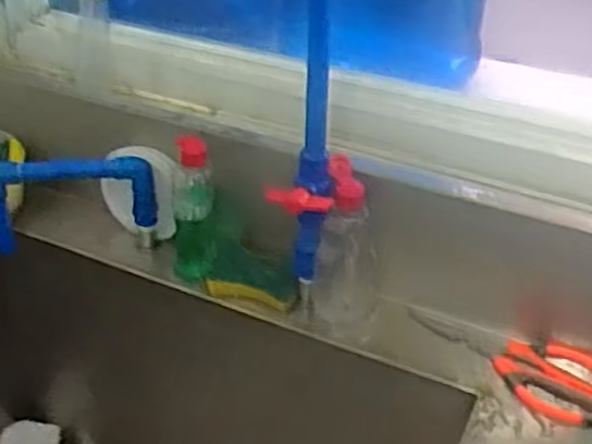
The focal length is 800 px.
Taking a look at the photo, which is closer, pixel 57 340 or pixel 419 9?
pixel 419 9

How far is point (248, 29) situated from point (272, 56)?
64mm

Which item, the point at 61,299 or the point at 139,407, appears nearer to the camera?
the point at 61,299

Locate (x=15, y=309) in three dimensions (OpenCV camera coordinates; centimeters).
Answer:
(-36.9, 11.5, 105.5)

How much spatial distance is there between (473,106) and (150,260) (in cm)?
40.0

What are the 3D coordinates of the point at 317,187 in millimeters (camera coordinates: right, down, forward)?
(20, -32, 750)

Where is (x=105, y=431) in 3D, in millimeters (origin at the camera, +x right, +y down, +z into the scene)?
(-290, 317, 1223)

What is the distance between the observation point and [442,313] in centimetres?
81.6

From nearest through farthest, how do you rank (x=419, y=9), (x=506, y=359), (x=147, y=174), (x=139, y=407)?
(x=506, y=359), (x=147, y=174), (x=419, y=9), (x=139, y=407)

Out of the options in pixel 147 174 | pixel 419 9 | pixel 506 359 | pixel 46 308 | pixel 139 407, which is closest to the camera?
pixel 506 359

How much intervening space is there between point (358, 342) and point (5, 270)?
0.470m

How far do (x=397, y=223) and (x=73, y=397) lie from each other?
0.634 metres

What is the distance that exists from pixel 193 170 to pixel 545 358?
1.313ft

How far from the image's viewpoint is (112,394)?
1225mm

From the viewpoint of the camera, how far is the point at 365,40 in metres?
1.012

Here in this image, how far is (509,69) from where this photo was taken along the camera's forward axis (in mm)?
1048

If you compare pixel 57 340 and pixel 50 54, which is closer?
pixel 50 54

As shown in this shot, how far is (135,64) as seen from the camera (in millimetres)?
938

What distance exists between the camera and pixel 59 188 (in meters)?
0.950

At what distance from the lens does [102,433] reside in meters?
1.220

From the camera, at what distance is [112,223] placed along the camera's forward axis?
979 mm

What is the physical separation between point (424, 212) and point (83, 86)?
439 mm

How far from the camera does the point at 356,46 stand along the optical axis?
101.5 cm
